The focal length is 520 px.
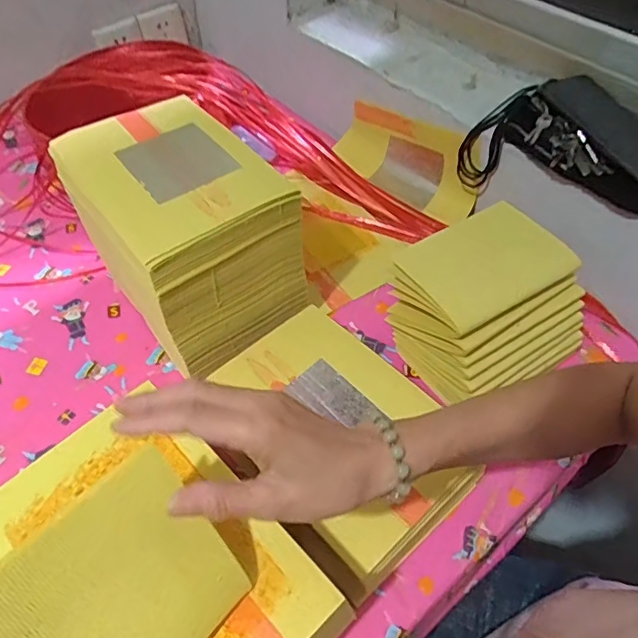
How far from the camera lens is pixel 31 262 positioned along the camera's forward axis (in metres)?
0.702

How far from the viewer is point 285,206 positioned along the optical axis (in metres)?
0.484

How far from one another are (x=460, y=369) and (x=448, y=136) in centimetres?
34.6

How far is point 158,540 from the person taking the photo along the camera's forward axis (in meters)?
0.297

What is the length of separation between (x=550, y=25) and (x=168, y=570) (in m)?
0.656

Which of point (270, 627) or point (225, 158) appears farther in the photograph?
point (225, 158)

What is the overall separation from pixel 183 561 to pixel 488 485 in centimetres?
31.2

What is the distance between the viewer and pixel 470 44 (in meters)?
0.712

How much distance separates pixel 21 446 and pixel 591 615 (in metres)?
0.531

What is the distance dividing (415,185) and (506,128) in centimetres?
17.1

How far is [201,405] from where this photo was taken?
0.293 metres

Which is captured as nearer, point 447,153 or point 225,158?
point 225,158

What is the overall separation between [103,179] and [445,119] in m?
0.430

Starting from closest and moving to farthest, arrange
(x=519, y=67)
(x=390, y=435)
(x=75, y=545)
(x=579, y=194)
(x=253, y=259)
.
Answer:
(x=75, y=545) < (x=390, y=435) < (x=253, y=259) < (x=579, y=194) < (x=519, y=67)

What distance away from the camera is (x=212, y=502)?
28.5 centimetres

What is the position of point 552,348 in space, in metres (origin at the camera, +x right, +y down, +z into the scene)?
(0.239, 0.030, 0.535)

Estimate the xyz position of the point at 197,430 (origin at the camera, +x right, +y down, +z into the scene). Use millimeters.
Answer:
(-67, 61, 286)

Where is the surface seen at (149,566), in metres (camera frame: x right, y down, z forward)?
(-0.096, 0.139, 0.293)

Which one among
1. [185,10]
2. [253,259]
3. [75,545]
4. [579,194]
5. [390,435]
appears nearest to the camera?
[75,545]

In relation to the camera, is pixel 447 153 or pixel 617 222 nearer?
pixel 617 222

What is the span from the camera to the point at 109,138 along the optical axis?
1.782 feet

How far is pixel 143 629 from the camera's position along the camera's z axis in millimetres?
288

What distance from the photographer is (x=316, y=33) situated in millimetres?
786
